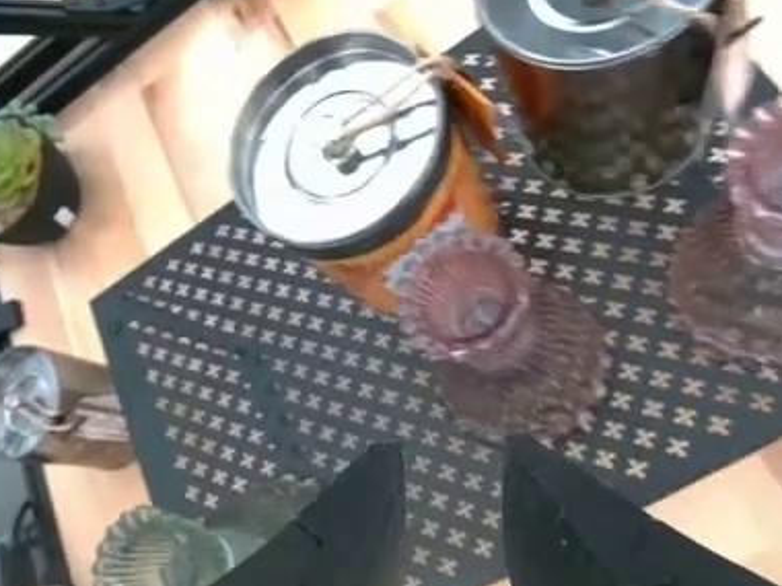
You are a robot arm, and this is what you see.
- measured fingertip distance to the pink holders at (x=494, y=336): 7.5 centimetres
